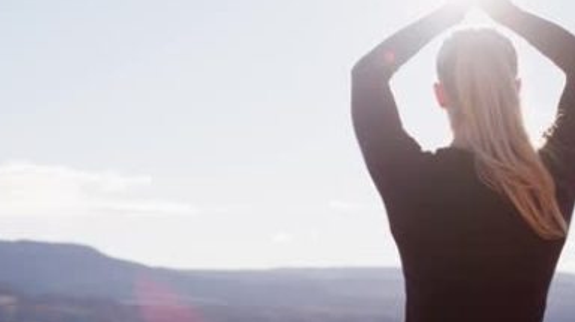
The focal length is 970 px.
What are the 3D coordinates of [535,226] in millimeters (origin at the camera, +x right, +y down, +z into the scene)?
(788, 210, 3093)

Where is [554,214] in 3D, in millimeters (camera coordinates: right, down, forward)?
(862, 175, 3142)

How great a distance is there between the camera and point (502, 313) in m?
3.15

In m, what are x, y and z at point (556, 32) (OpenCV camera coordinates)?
(0.97, -0.46, 3.55)

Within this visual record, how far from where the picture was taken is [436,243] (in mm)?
3148

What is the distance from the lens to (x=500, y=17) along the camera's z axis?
365 centimetres

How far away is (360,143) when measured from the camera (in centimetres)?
333

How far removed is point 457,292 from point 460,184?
350mm

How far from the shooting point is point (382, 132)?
3.29 metres

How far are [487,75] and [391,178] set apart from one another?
0.45 metres

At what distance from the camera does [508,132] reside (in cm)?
313

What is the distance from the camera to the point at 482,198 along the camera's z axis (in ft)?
10.2

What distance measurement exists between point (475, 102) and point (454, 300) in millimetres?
644

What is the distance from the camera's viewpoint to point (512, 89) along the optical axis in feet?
10.4

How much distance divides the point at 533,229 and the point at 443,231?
0.94 feet

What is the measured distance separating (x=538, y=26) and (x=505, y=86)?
0.54 m

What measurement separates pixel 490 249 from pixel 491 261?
0.13ft

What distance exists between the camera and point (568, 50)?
348cm
